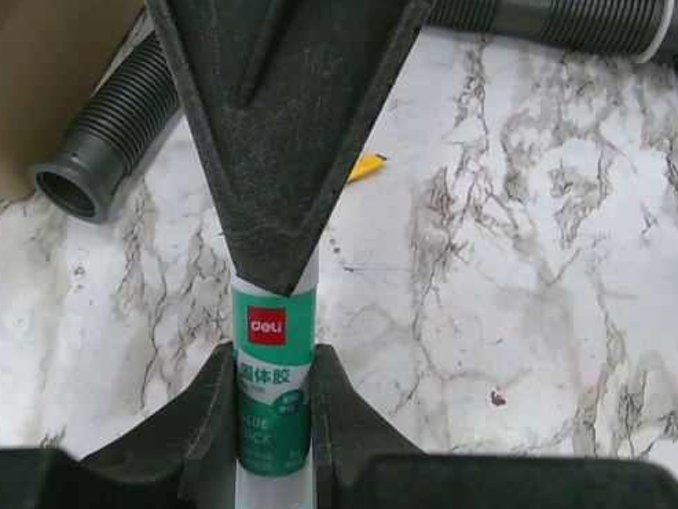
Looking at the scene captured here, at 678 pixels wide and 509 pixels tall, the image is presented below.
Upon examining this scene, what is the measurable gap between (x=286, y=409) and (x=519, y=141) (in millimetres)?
358

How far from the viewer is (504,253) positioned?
0.375 m

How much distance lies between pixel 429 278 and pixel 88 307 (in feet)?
0.729

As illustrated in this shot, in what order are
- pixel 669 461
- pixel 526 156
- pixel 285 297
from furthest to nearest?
pixel 526 156 > pixel 669 461 > pixel 285 297

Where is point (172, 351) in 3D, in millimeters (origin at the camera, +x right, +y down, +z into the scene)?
(-103, 60, 323)

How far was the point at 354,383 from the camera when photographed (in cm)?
32.4

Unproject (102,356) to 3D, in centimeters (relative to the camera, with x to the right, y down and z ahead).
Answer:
(-14.5, 6.3, 31.8)

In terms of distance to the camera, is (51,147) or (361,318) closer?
(361,318)

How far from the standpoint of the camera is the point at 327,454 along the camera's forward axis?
0.075 meters

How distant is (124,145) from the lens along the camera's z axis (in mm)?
353

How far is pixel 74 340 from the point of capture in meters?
0.321

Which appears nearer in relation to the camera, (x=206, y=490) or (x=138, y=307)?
(x=206, y=490)

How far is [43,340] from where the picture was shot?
320mm

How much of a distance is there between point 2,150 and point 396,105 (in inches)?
10.97

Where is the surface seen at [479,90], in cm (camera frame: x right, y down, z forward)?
(11.1, -13.0, 44.5)

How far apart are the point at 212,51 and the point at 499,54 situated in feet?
1.370

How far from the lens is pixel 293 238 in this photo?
106mm

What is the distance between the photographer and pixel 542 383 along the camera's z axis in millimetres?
334

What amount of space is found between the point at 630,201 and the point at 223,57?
38.2 cm

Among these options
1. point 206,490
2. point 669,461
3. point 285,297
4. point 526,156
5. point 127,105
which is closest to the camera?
point 206,490

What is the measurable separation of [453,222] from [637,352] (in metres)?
0.143

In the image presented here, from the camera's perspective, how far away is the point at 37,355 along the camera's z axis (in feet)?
1.033

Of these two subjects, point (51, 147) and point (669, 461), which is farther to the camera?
point (51, 147)
